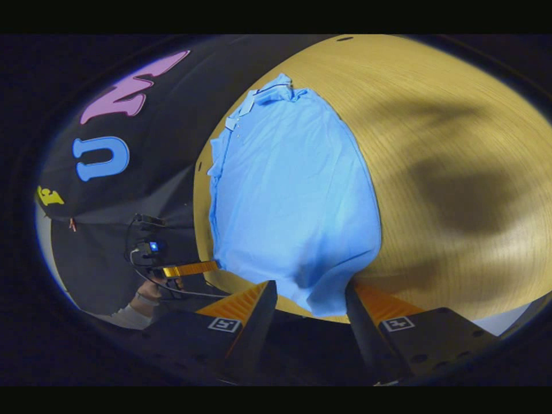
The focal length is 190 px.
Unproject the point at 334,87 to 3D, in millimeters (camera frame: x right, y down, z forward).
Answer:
(69, -184, 188)

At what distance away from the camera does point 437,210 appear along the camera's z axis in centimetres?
9.4

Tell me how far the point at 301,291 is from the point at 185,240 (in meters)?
1.008

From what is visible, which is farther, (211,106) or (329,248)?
(211,106)

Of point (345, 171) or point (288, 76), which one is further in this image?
point (288, 76)

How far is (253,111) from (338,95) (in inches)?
9.81

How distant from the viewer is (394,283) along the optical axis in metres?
0.115

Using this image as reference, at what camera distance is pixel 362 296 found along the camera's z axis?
104 mm

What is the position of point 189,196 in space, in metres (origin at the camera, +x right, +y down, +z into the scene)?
(-0.544, -0.072, 1.055)

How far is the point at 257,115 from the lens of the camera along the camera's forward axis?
35.2 cm

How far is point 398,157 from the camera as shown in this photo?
0.407 feet

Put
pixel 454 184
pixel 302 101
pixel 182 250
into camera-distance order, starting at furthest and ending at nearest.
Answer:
pixel 182 250, pixel 302 101, pixel 454 184

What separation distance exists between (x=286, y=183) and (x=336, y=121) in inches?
4.39

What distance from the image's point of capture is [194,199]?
890mm

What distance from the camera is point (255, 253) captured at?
0.283 m

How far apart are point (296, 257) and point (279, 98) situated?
1.019ft

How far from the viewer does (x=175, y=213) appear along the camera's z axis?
105.2 centimetres

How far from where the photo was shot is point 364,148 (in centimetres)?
15.2

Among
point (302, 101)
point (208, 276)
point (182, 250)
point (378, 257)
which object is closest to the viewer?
point (378, 257)

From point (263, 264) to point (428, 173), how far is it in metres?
0.243

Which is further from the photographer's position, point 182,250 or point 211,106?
point 182,250

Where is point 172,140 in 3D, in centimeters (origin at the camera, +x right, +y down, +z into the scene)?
(-47.2, -32.8, 67.4)

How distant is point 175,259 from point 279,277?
3.423ft
